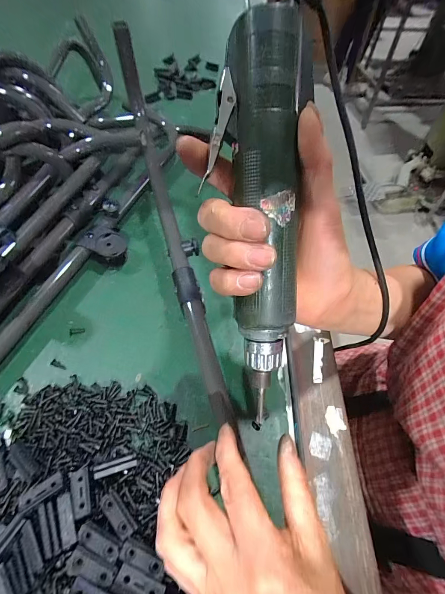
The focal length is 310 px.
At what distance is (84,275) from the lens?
0.41 metres

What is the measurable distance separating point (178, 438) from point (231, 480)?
0.366 ft

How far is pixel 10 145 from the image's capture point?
1.212 ft

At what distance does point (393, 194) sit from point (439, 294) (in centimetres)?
183.3

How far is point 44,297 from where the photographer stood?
0.39 metres

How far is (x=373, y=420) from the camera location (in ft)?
1.25

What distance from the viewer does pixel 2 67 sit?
426 mm

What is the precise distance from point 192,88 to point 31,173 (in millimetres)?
486

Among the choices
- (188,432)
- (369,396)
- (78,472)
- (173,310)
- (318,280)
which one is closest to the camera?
(318,280)

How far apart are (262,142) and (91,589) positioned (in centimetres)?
30.9

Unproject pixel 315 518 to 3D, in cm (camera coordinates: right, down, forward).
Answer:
(5.7, 13.7, 19.2)

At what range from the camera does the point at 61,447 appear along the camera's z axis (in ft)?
0.93

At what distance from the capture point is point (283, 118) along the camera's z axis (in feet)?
0.56

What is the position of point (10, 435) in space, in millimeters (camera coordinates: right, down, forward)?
(-196, 128, 291)

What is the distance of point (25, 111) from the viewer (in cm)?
45.8

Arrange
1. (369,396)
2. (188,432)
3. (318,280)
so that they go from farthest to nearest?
(369,396) → (188,432) → (318,280)

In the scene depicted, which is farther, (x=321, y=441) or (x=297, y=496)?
(x=321, y=441)

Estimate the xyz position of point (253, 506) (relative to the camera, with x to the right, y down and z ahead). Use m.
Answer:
(0.018, 0.122, 0.183)

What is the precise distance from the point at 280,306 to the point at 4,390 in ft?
0.98

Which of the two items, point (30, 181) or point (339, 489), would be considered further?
point (30, 181)

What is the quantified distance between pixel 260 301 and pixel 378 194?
75.61 inches

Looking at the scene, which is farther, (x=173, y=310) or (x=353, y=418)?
(x=353, y=418)

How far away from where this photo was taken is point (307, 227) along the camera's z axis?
0.651ft
